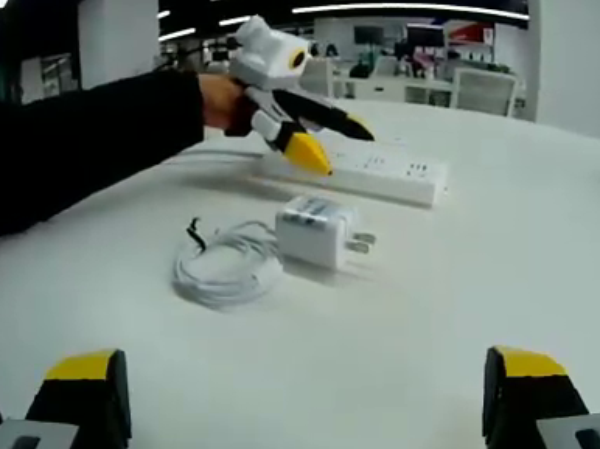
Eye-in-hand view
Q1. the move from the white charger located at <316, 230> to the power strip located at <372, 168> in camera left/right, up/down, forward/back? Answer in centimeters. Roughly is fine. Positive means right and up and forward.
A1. (+6, +6, +12)

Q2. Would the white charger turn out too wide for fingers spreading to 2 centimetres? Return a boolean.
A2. True

